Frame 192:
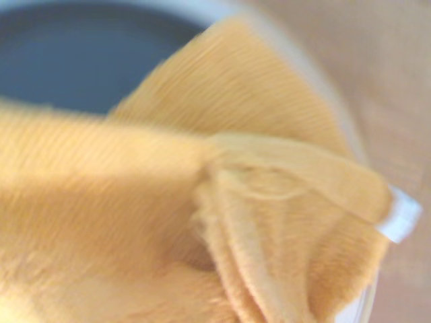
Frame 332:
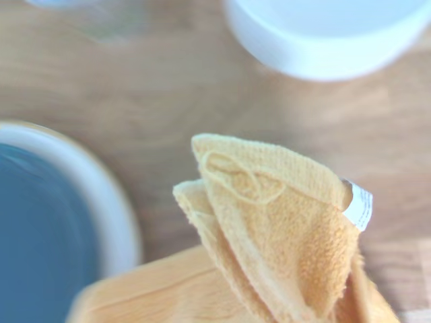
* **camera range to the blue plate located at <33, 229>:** 31.5 cm
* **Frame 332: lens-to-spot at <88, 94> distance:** 33.7 cm
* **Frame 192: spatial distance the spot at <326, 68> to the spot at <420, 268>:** 11.5 cm
